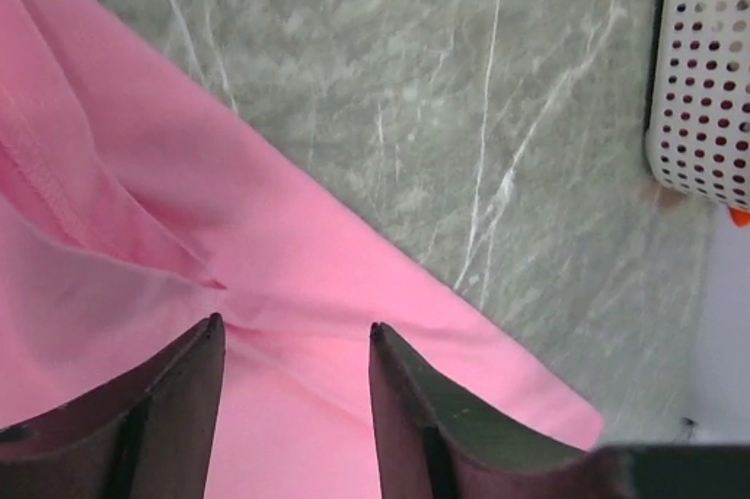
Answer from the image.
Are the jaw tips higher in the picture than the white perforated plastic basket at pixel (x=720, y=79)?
No.
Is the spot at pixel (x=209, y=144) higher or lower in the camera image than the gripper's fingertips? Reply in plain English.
In the camera image, the spot at pixel (x=209, y=144) appears higher than the gripper's fingertips.
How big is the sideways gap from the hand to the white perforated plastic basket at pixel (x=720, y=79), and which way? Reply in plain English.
0.253 meters to the right, more or less.
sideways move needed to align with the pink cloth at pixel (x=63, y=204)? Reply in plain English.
Roughly 0.067 meters to the left.
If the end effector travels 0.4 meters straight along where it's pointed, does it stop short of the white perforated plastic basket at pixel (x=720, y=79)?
No.
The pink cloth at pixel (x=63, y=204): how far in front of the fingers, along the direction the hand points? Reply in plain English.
0.035 meters.
